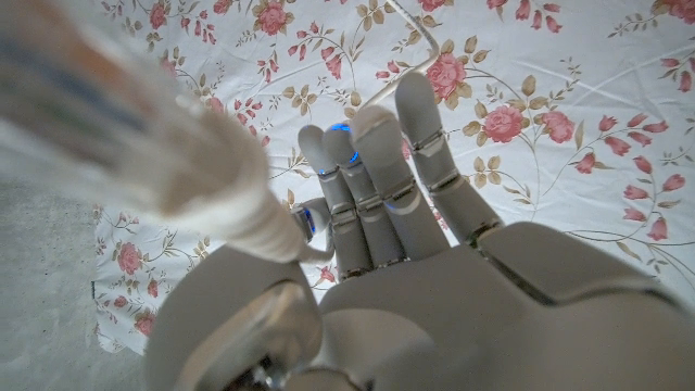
the point at (526, 39) range from camera: 34 cm
the point at (512, 87) range from camera: 34 cm
the point at (346, 65) range from camera: 41 cm
the point at (605, 72) range from camera: 31 cm
the point at (493, 187) range from camera: 35 cm
the point at (291, 199) range from camera: 45 cm
the point at (266, 136) z distance from camera: 47 cm
d(the point at (346, 65), the point at (291, 199)): 24 cm
